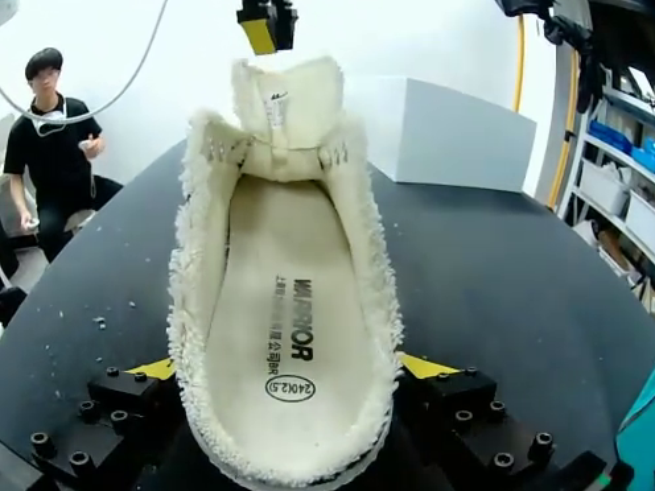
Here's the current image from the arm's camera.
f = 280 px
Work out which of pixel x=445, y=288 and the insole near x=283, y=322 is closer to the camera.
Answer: It's the insole near x=283, y=322.
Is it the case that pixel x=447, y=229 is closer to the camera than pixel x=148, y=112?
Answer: Yes.
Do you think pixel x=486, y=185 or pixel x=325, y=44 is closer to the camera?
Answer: Pixel x=486, y=185 is the nearer one.
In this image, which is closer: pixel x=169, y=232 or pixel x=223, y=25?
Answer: That would be pixel x=169, y=232.
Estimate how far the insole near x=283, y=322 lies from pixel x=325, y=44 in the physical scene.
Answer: roughly 62.9 inches
